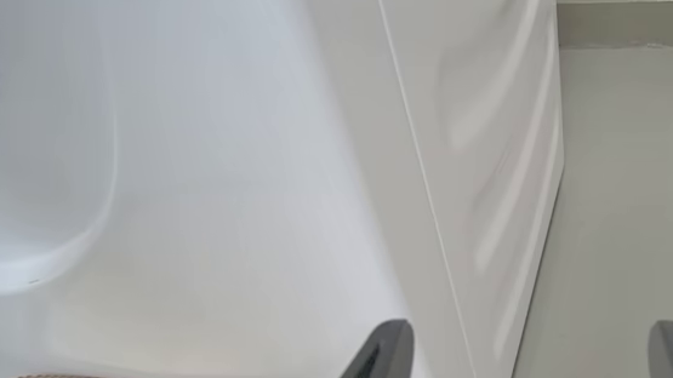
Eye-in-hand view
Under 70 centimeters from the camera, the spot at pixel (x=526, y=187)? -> yes
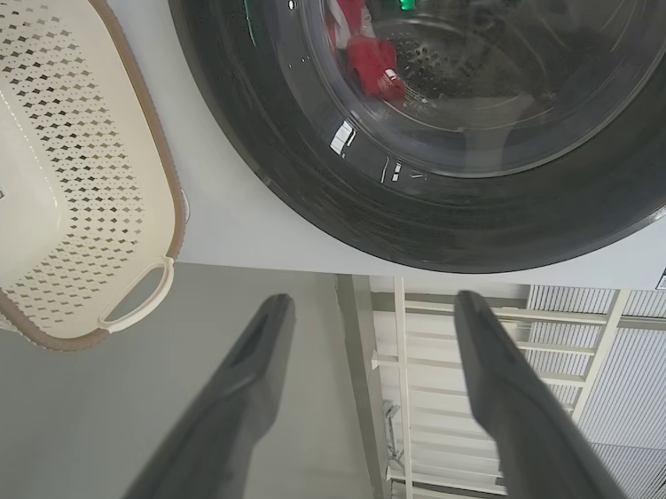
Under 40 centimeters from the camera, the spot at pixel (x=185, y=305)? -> no
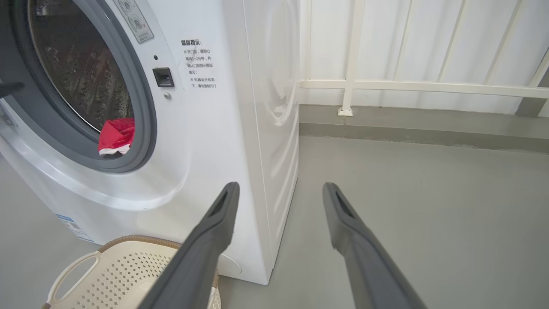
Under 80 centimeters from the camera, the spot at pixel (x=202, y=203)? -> yes
